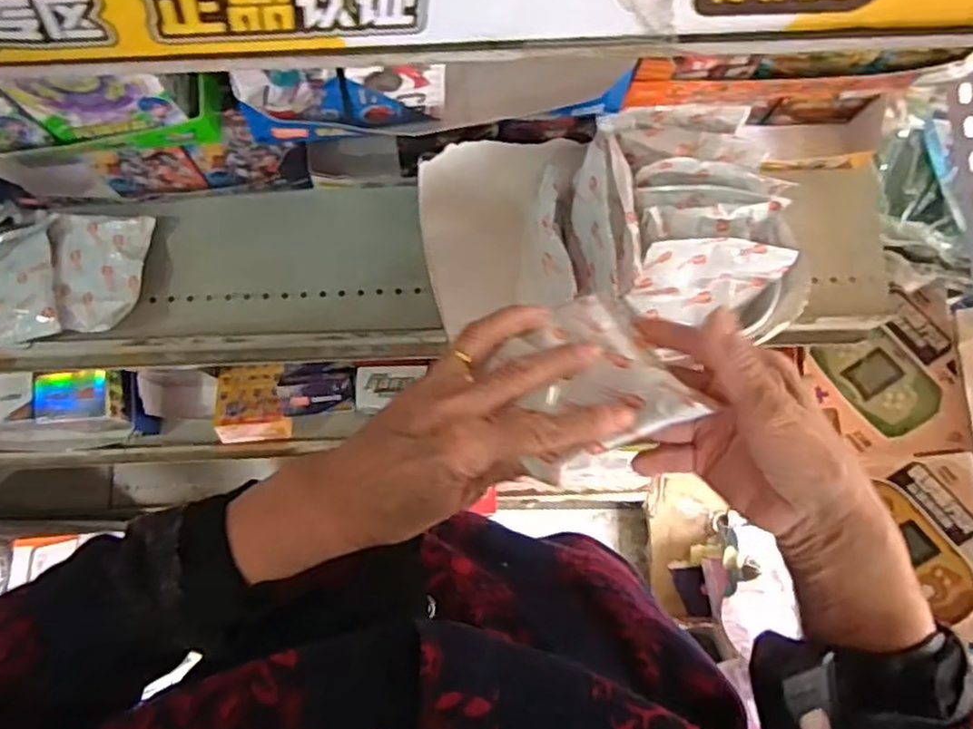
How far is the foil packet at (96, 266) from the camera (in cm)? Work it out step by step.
Endpoints: (100, 216), (100, 333)
Physical size ≈ 8.8 cm
Size in the image = 333 - 216 = 117 px
Focal length ≈ 710 px
Depth = focal length * physical size / size in the image = 710 * 8.8 / 117 = 53.4 cm
